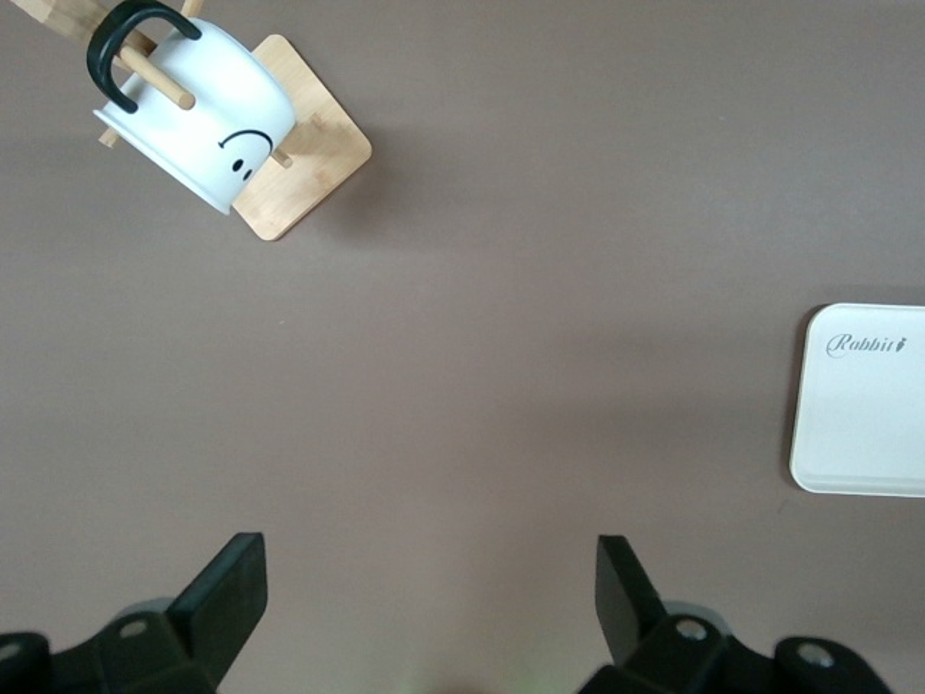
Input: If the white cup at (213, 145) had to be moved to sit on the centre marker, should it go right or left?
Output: right
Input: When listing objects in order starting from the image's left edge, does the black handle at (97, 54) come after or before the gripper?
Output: before
